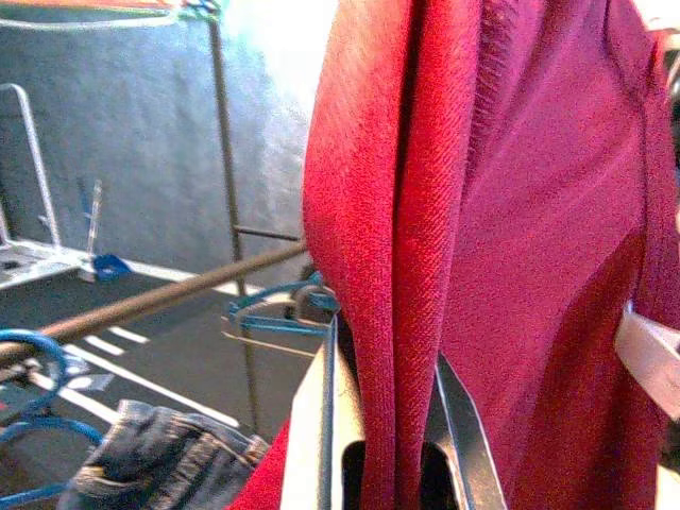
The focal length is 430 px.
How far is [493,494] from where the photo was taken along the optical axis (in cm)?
6.1

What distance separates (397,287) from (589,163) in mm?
117

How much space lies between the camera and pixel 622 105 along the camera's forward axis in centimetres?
15.3

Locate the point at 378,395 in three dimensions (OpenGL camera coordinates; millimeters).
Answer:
(6, -22, -67)

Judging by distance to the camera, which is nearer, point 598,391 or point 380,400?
point 380,400

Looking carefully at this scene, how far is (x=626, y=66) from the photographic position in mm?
150

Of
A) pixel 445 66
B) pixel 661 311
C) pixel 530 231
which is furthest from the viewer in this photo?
pixel 661 311

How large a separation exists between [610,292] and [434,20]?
0.484 feet

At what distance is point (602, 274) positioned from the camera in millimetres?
167

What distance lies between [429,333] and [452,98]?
1.41 inches

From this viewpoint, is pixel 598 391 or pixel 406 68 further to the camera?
pixel 598 391

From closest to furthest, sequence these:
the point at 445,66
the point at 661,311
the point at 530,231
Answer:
1. the point at 445,66
2. the point at 530,231
3. the point at 661,311

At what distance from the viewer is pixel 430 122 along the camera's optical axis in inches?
2.58

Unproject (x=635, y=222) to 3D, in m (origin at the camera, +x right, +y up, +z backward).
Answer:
(0.116, 0.012, -0.169)

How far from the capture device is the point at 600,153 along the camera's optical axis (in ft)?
0.496

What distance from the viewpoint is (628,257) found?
6.66 inches

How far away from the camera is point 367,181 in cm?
6.6

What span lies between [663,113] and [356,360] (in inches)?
6.50

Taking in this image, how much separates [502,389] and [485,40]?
11.0cm

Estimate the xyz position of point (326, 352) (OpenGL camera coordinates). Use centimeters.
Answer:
(-0.3, -1.8, -8.0)

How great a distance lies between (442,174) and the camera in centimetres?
6.4

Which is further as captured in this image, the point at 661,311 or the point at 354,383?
the point at 661,311

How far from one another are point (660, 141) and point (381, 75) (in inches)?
5.99
